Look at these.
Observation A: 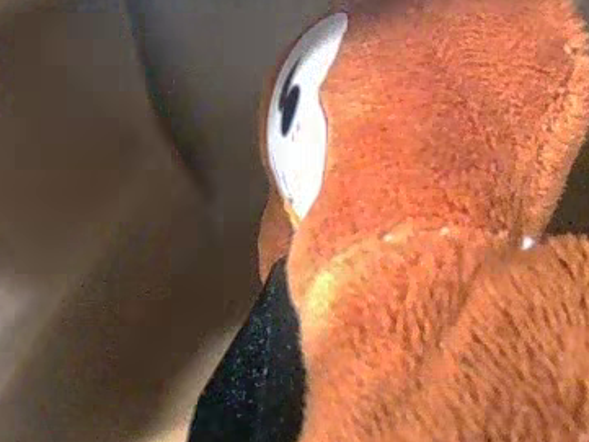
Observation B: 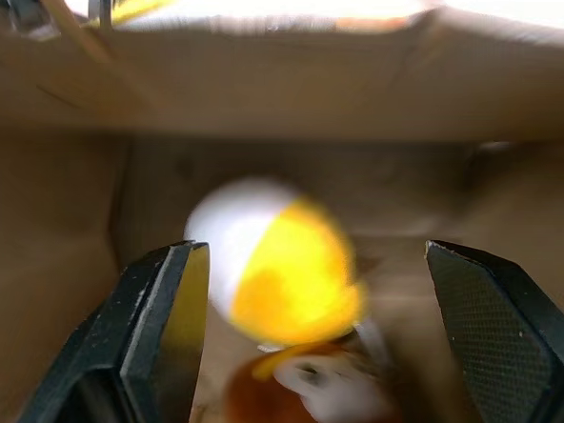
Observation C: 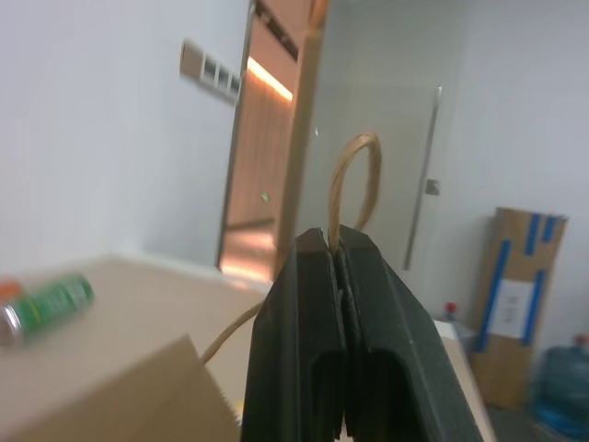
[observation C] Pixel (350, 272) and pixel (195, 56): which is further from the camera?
pixel (195, 56)
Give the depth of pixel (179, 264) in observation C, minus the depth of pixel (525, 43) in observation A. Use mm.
827
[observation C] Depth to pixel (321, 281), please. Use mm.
67
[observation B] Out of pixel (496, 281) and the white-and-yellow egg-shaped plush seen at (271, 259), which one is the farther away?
white-and-yellow egg-shaped plush seen at (271, 259)
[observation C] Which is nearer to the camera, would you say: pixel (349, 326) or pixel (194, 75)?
pixel (349, 326)
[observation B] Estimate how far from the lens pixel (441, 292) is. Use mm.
100
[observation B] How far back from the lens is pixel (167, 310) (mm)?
66
